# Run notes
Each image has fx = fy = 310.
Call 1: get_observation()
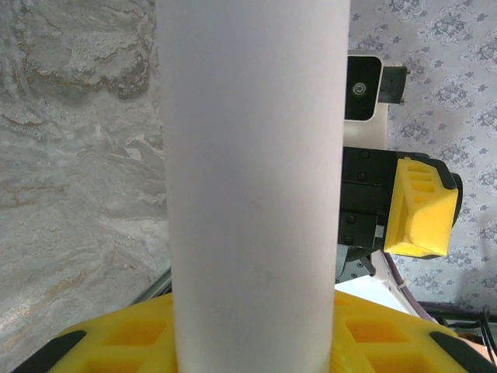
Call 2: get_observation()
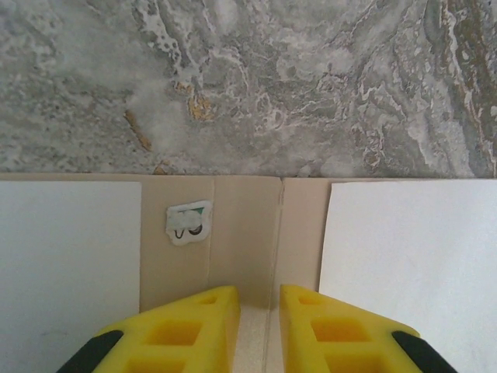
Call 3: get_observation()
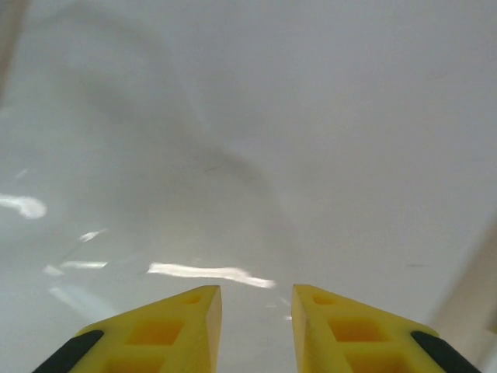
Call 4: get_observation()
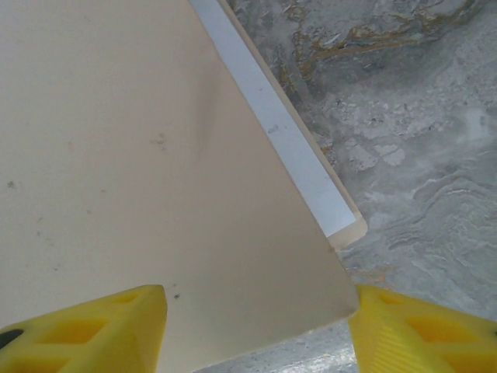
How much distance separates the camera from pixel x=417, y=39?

17.1 cm.

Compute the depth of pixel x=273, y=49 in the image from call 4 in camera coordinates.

18.6 cm.

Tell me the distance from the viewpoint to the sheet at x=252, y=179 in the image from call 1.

4.4 cm.

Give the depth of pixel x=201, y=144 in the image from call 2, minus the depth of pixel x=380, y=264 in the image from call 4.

-9.2 cm.

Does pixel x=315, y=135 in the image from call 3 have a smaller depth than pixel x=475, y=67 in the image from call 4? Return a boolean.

True

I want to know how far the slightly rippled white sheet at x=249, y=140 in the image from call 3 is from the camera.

11.8 cm.

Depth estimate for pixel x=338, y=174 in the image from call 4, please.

17.7 cm.

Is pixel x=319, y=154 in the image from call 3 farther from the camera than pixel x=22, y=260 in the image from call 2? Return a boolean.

True

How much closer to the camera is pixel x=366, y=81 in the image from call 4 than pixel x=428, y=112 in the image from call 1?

40.5 cm.

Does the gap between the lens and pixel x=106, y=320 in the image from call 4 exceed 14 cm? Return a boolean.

False

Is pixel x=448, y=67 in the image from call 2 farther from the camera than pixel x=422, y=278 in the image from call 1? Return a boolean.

False

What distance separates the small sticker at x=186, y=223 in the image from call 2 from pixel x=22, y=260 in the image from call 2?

3.7 cm.

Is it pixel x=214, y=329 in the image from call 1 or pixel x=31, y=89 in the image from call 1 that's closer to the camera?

Pixel x=214, y=329 in the image from call 1.

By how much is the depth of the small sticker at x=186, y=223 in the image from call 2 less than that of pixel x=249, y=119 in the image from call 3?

3.3 cm.

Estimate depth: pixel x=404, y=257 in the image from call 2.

13.0 cm.

